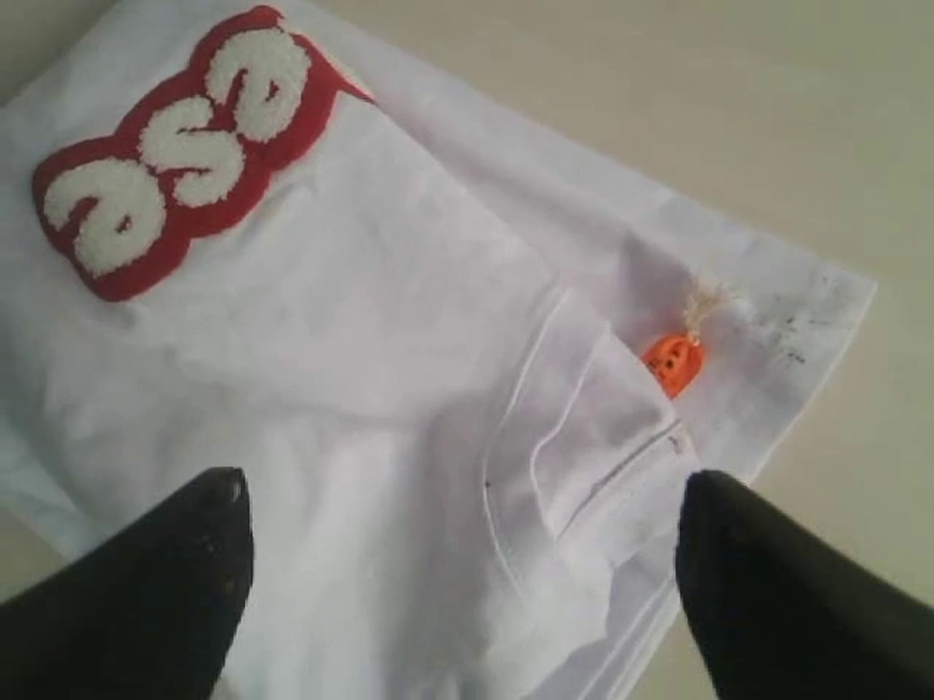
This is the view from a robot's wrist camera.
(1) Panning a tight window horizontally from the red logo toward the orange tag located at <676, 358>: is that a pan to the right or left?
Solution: Right.
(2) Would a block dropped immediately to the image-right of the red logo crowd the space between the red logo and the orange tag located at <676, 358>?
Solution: Yes.
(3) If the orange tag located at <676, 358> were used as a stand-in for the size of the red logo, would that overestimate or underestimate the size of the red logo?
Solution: Underestimate.
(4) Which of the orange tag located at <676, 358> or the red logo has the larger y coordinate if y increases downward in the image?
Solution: The orange tag.
